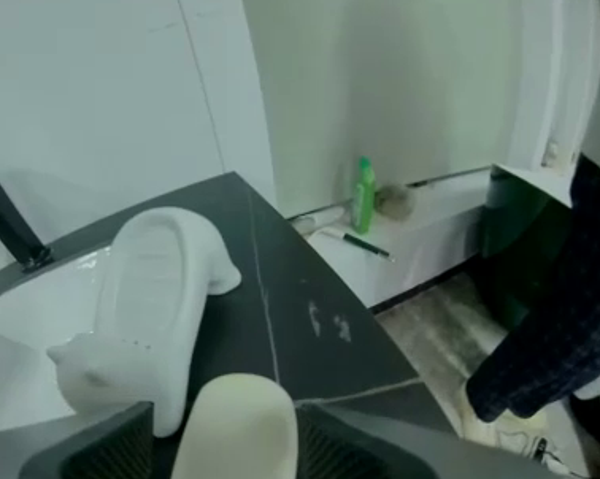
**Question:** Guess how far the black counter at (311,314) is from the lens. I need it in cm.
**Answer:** 16.7 cm

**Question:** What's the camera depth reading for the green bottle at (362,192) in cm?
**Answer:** 72.3 cm

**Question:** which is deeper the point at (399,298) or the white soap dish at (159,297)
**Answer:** The point at (399,298)

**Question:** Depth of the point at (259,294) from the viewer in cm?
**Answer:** 18.3 cm

